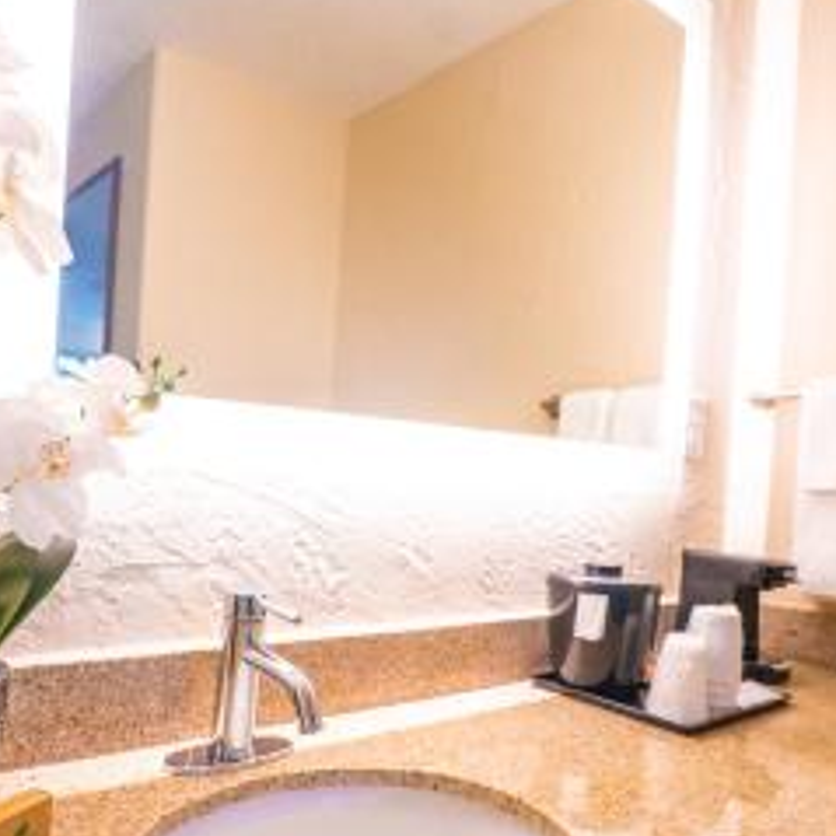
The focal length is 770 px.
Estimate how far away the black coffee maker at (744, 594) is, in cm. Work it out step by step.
Edges: (747, 555), (747, 678)
Real size ≈ 17.8 cm
Size in the image = 678 - 555 = 123 px
Distance from the camera = focal length * real size / size in the image = 770 * 17.8 / 123 = 111.4 cm
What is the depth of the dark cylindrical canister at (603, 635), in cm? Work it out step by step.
Edges: (601, 565), (601, 690)
Real size ≈ 15.5 cm
Size in the image = 690 - 565 = 125 px
Distance from the camera = focal length * real size / size in the image = 770 * 15.5 / 125 = 95.5 cm
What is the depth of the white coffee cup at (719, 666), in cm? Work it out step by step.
Edges: (714, 604), (713, 714)
Real size ≈ 13.1 cm
Size in the image = sqrt((714 - 713)^2 + (714 - 604)^2) = 110 px
Distance from the camera = focal length * real size / size in the image = 770 * 13.1 / 110 = 91.7 cm
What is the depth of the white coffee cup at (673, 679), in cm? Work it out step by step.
Edges: (677, 631), (677, 726)
Real size ≈ 10.6 cm
Size in the image = 726 - 631 = 95 px
Distance from the camera = focal length * real size / size in the image = 770 * 10.6 / 95 = 85.9 cm
